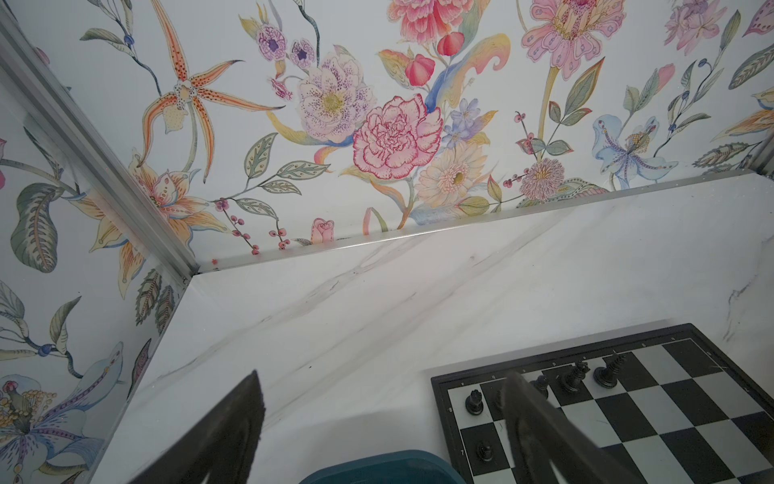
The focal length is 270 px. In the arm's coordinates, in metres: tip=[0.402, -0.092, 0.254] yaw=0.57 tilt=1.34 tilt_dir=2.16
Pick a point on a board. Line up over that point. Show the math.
Board: pixel (681, 422)
Spot straight below the gripper: below the image
Gap right in the image: about 0.262 m
Gap up in the image: about 0.048 m
Image right, in the arm's axes = (cos(yaw), sin(yaw)) = (cos(0.57), sin(0.57)) = (0.842, 0.540)
Image up, in the arm's axes = (-sin(yaw), cos(yaw)) = (-0.540, 0.842)
Move = gap right * image right + gap up * image up = 0.262 * (0.842, 0.540) + 0.048 * (-0.540, 0.842) = (0.195, 0.182) m
New position = tip + move = (0.402, -0.092) + (0.195, 0.182) = (0.597, 0.090) m
Length of the move = sqrt(0.195^2 + 0.182^2) = 0.267 m
Lined up before the move (within 0.02 m)? 0.267 >= 0.02, so no
